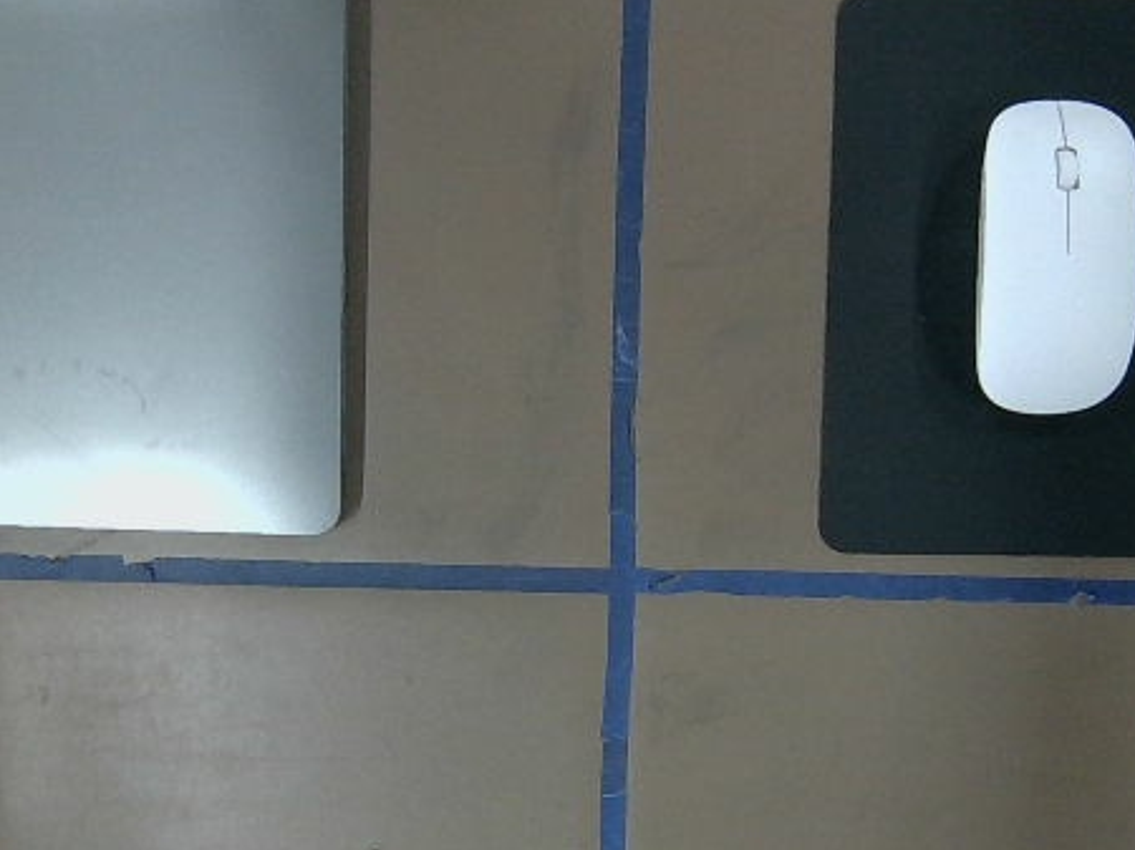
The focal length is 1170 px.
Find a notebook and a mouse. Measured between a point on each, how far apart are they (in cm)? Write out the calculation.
Notebook: pixel (99, 364), depth ≈ 43.2 cm
Mouse: pixel (1058, 256), depth ≈ 41.0 cm
Difference in the image plane ≈ 34.6 cm
Depth difference = 43.2 − 41.0 = 2.2 cm
Distance = √(difference in the image plane² + depth difference²) = √(34.6² + 2.2²) = 34.7 cm
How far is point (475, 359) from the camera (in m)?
0.44
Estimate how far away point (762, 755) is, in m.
0.46
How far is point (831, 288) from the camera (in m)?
0.44
